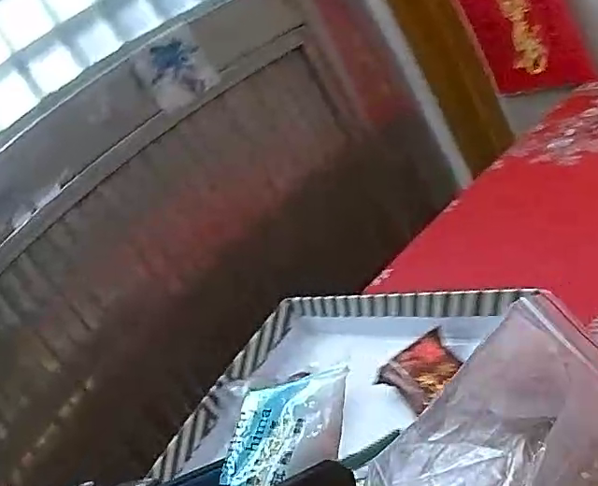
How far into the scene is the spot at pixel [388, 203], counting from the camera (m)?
About 0.775 m.

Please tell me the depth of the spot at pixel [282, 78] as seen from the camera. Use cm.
About 68.8 cm.

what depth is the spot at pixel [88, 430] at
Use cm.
About 55.5 cm.

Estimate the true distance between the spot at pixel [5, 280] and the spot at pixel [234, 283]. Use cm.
About 26.0 cm.

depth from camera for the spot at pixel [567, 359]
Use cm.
About 11.5 cm.

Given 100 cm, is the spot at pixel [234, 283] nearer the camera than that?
Yes.

